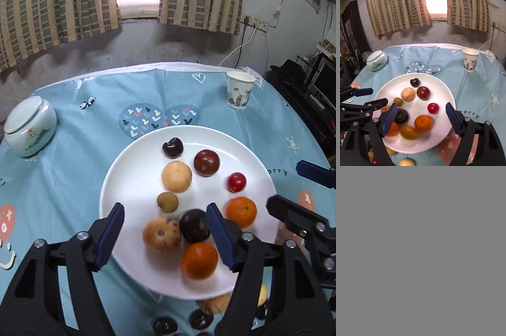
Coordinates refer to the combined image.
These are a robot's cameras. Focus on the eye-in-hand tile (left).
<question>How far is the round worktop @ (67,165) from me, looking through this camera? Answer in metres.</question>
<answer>About 0.240 metres.</answer>
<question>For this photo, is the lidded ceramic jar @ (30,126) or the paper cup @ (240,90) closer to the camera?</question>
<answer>The lidded ceramic jar, it seems.</answer>
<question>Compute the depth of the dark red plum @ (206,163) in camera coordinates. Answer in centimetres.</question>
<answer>22.0 centimetres, roughly.</answer>
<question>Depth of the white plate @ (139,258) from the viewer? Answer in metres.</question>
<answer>Roughly 0.169 metres.</answer>
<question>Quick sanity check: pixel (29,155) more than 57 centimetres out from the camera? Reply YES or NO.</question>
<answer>NO</answer>
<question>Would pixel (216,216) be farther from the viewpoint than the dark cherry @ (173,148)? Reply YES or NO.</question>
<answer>NO</answer>
